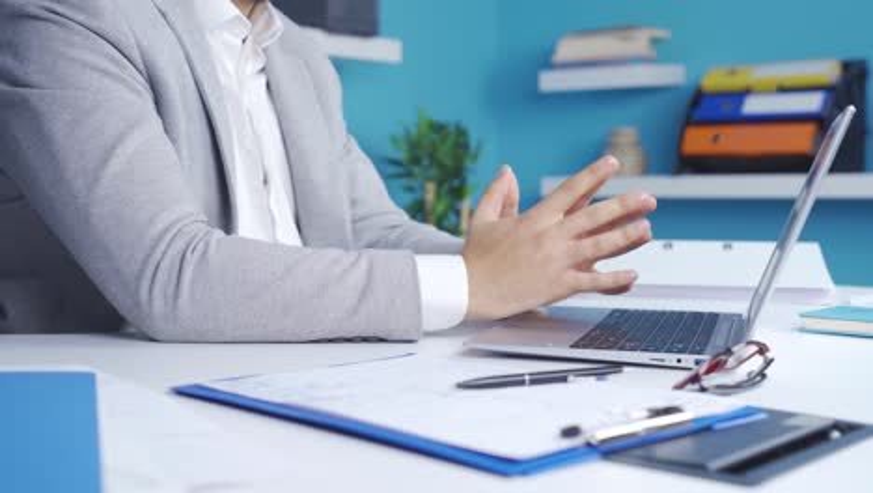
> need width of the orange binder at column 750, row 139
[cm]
Roughly 6.7 cm
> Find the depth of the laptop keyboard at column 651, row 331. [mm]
Roughly 1523 mm
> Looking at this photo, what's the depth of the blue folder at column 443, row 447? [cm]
Roughly 107.0 cm
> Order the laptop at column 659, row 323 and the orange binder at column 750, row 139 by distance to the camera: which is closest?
The laptop
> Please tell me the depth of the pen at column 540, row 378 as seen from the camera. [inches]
Roughly 49.4 in
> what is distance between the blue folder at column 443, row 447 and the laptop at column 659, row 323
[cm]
Roughly 55.3 cm
